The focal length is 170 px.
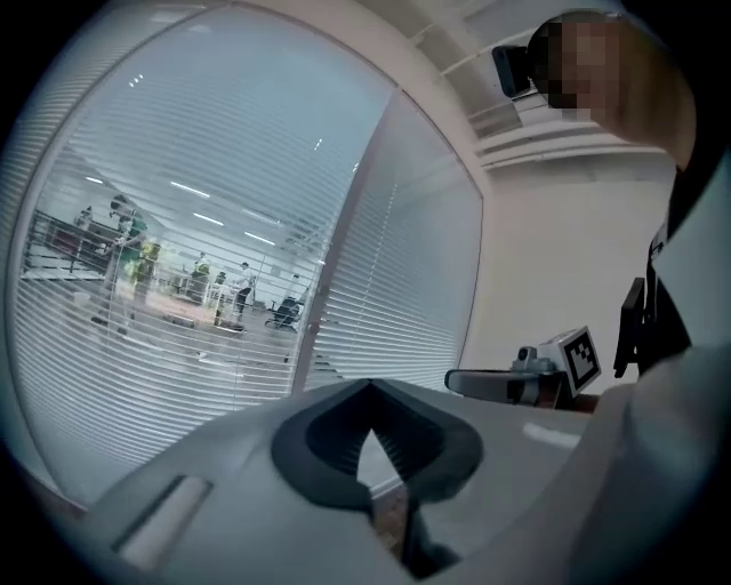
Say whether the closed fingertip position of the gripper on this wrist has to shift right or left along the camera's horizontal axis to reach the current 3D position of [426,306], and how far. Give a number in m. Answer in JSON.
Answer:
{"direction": "right", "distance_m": 0.271}

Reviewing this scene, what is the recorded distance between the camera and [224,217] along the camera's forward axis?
1.063 feet

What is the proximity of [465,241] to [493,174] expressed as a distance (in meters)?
1.128

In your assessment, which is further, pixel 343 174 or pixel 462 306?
pixel 462 306

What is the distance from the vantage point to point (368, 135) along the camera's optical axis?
53.7 centimetres

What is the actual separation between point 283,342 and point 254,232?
0.294 m

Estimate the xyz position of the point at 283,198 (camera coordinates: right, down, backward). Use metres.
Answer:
(-0.225, -0.255, -0.403)

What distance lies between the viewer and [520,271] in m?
1.030

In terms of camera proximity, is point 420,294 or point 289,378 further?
point 420,294

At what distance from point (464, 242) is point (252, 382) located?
125.5 cm

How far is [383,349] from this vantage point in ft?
2.119

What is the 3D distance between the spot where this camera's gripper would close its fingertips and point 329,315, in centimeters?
41.1

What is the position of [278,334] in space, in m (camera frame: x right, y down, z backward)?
(-0.236, 0.109, -0.419)

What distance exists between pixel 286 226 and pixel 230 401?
0.490 m

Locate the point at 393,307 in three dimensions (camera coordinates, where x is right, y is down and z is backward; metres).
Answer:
(0.101, 0.059, -0.666)

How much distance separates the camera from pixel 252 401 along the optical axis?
1.220 feet

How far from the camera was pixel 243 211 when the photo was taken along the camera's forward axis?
350mm

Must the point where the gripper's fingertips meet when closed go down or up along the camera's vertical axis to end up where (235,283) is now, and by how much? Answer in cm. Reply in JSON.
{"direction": "up", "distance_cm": 7.5}

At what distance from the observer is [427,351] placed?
0.828 m

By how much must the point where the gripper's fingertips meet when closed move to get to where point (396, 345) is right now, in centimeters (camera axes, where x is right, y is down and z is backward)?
(11.2, 16.5, -58.0)

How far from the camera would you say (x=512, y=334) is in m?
0.961

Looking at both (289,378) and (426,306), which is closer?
(289,378)

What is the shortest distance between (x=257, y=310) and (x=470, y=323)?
1.232m

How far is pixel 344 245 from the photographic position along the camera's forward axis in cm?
51.7

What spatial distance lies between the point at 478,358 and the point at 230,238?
143.1cm

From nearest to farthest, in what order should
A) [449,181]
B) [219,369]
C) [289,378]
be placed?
[219,369], [289,378], [449,181]

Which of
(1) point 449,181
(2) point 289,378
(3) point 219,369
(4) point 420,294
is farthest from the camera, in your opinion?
(1) point 449,181
